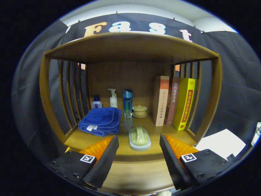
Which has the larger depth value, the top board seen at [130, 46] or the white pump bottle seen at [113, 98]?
white pump bottle

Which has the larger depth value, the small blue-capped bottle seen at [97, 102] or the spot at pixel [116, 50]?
small blue-capped bottle seen at [97, 102]

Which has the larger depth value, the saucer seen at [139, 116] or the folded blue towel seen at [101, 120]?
saucer

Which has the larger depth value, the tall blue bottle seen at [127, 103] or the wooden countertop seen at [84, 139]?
tall blue bottle

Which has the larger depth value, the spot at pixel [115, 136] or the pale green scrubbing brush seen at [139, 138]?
pale green scrubbing brush seen at [139, 138]

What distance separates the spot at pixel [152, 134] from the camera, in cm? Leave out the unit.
34.7

